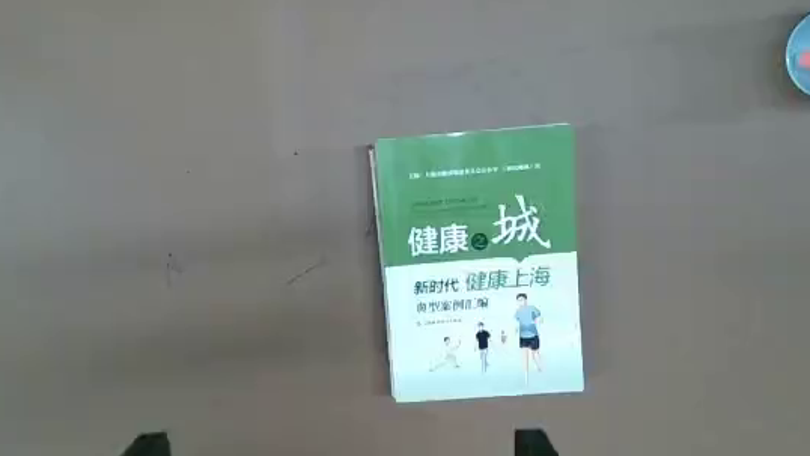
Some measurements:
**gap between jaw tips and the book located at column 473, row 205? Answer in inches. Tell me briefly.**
Looks like 14.8 in.

